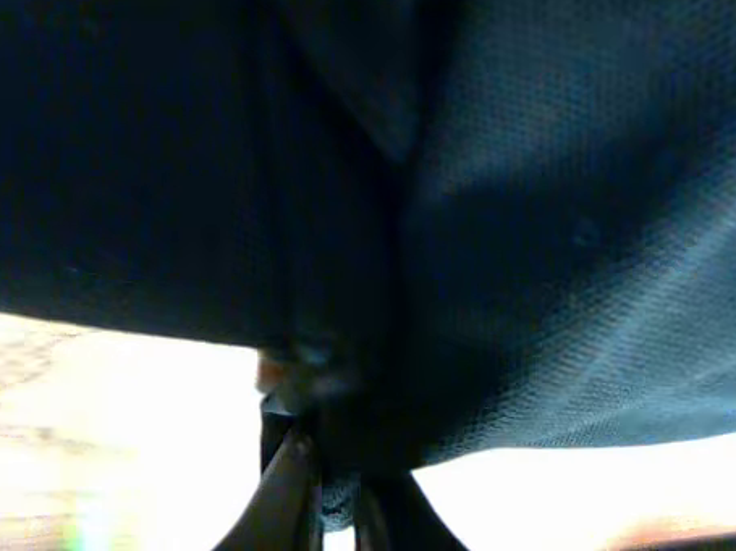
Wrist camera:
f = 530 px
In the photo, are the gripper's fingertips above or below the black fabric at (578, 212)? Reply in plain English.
The gripper's fingertips appear below the black fabric at (578, 212) in the photo.
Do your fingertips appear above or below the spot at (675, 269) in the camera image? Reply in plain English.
The fingertips appear below the spot at (675, 269) in the camera image.
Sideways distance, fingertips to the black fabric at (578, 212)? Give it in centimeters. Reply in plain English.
Around 3.6cm to the right.
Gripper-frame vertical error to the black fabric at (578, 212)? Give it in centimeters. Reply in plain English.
You need 4.4cm up.
